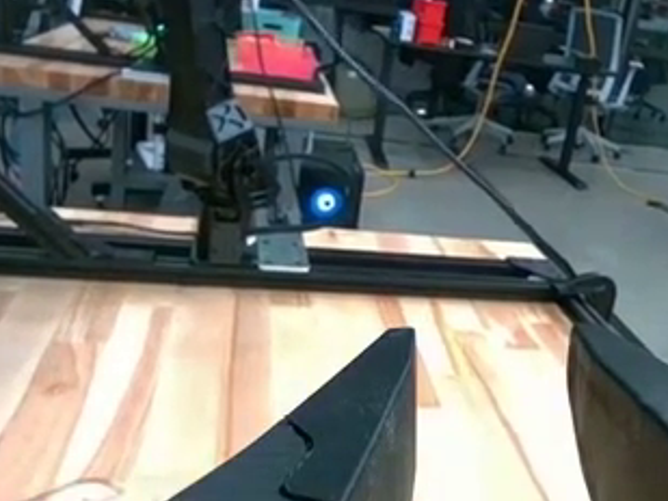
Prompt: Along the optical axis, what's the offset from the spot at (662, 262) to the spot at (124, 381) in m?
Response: approximately -2.81 m

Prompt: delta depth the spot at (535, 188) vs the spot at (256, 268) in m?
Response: approximately 3.66 m

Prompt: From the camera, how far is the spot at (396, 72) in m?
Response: approximately 4.69 m

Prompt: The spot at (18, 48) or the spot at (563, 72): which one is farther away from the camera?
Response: the spot at (563, 72)

